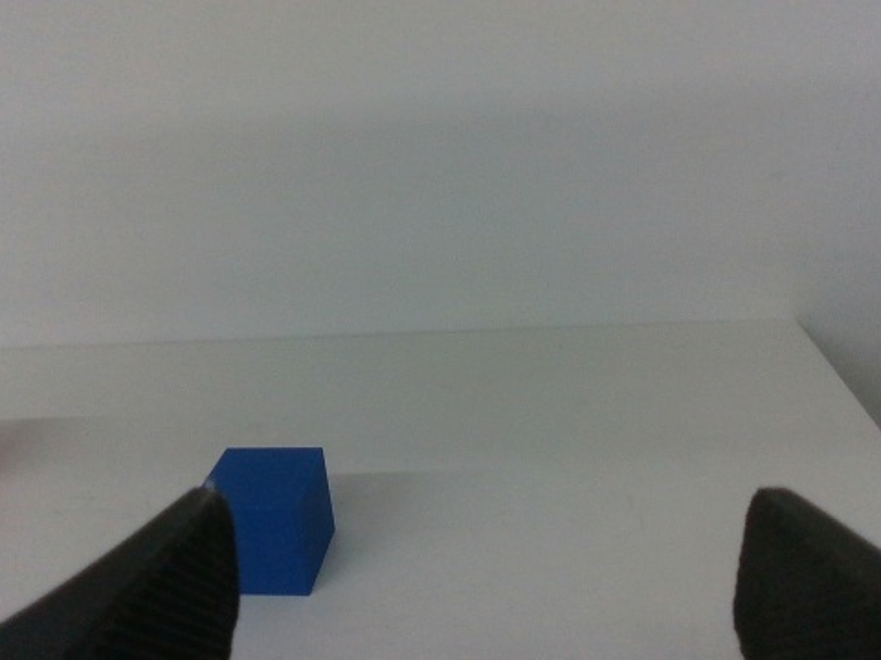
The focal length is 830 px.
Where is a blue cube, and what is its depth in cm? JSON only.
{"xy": [270, 519], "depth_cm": 37.3}
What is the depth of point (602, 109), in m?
0.58
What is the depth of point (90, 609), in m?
0.08
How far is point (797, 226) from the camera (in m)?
0.60
